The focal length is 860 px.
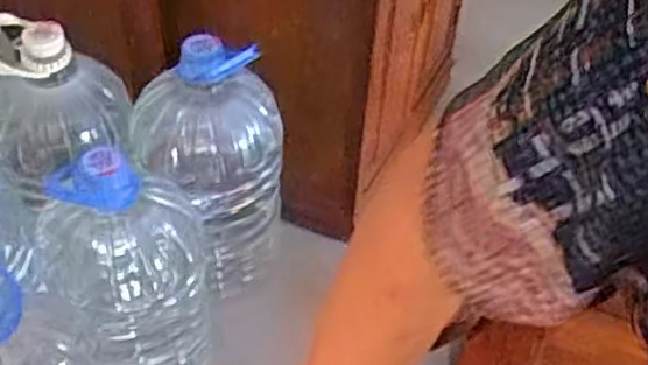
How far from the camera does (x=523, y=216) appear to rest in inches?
11.97

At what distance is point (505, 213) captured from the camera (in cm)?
30.8

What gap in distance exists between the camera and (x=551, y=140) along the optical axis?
26.7 cm

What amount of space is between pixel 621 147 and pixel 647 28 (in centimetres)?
3.2

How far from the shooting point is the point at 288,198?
4.770ft

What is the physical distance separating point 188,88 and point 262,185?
0.659 ft

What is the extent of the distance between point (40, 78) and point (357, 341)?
34.42 inches

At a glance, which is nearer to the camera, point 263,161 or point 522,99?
point 522,99

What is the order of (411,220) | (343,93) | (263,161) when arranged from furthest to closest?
1. (343,93)
2. (263,161)
3. (411,220)

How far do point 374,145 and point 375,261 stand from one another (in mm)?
1080

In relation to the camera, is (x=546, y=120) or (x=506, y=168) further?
(x=506, y=168)

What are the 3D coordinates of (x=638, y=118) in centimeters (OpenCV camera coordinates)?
(8.0, -1.6, 23.1)

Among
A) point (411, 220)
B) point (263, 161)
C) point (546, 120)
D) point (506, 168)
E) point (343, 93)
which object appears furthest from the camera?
point (343, 93)

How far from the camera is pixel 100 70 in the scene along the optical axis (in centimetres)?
118.4

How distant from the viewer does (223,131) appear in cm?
121.7

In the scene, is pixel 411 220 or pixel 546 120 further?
pixel 411 220

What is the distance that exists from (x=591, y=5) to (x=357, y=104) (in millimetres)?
1199

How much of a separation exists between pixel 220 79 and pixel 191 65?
1.71 inches

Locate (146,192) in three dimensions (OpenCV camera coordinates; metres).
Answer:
(-0.224, 0.013, 1.068)

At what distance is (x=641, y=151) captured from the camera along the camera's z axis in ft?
0.760

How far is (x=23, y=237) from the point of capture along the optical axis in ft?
3.657

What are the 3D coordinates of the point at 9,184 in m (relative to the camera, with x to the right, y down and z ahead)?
(-0.416, 0.002, 1.105)

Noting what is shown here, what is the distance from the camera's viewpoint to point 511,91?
29.1cm
